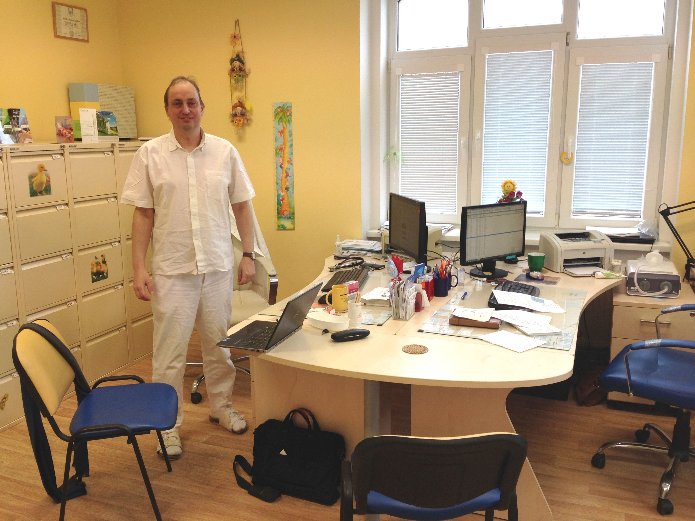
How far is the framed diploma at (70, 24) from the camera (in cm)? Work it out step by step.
Edge pixels: (52, 2), (88, 41)
Actual size ~ 37.8 cm
Size in pixels = sqrt((88 - 52)**2 + (41 - 2)**2) = 53 px
Focal length ~ 660 px
Distance = focal length * actual size / size in pixels = 660 * 37.8 / 53 = 470.7 cm
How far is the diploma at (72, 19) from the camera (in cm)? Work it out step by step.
Edge pixels: (52, 2), (88, 41)
Actual size ~ 37.8 cm
Size in pixels = sqrt((88 - 52)**2 + (41 - 2)**2) = 53 px
Distance = focal length * actual size / size in pixels = 660 * 37.8 / 53 = 470.7 cm
